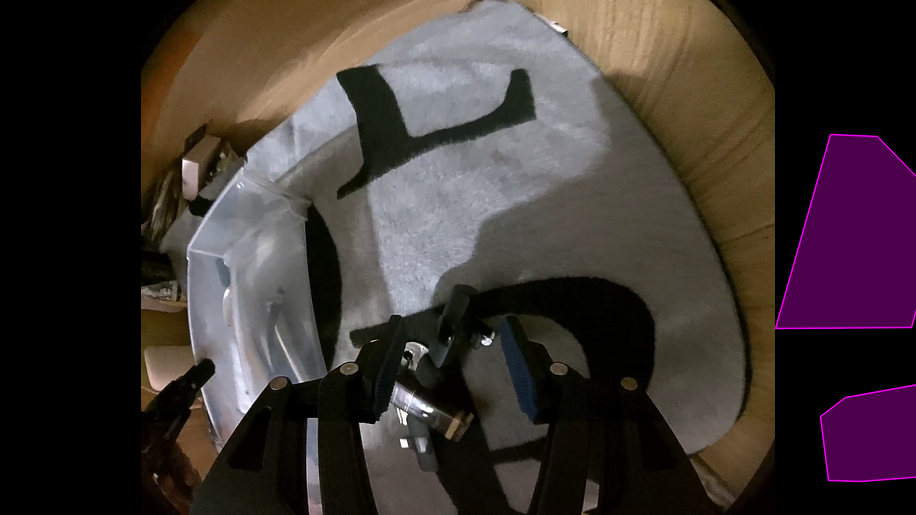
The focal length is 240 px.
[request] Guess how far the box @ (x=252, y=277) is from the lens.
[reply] 20.1 centimeters or so.
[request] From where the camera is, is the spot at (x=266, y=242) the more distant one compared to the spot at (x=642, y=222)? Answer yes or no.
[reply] yes
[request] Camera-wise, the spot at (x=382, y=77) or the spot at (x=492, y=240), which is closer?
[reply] I'd say the spot at (x=492, y=240).
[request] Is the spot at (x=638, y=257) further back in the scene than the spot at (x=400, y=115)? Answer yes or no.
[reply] no
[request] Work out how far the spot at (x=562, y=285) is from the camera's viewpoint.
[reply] 12.1 centimeters, roughly.
